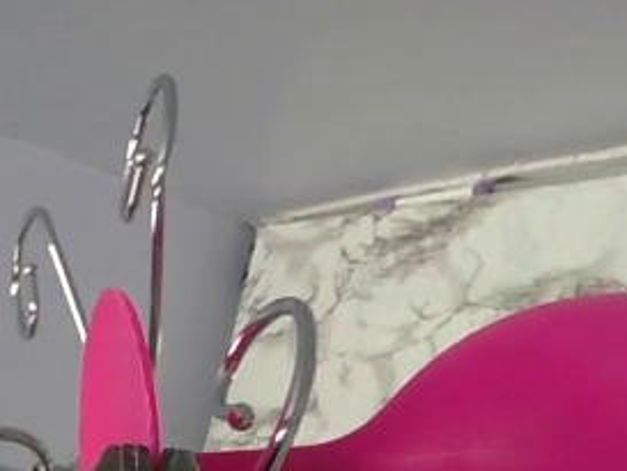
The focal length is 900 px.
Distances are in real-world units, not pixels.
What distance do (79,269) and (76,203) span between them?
0.064 meters

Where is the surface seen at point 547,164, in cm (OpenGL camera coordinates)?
(15.2, 4.5, -62.7)

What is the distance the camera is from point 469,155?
25.76 inches

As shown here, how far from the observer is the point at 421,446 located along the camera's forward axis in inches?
7.11

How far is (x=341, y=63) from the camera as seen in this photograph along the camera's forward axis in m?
0.547

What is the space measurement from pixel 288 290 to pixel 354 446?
63.8 cm

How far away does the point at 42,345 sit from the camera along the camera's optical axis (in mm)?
826

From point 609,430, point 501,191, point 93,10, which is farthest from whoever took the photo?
point 501,191

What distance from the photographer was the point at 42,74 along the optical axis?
651 mm

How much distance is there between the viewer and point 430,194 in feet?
2.337

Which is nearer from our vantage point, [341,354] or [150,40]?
[150,40]

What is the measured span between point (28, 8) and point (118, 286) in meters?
0.381

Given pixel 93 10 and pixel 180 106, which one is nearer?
pixel 93 10

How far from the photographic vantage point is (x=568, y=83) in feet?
1.711

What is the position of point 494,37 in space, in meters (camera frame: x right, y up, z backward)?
(0.090, 0.098, -0.485)

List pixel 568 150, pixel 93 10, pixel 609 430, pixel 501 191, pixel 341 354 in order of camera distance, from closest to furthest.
pixel 609 430 → pixel 93 10 → pixel 568 150 → pixel 501 191 → pixel 341 354

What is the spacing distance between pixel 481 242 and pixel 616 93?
0.159 meters

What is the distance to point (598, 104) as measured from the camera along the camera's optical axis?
0.540 metres

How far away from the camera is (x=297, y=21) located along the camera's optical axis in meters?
0.504

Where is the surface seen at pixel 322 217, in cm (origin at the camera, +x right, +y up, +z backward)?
(0.6, 1.5, -83.0)

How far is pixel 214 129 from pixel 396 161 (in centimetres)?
13.9

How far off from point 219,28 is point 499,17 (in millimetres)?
157

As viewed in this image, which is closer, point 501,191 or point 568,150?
point 568,150
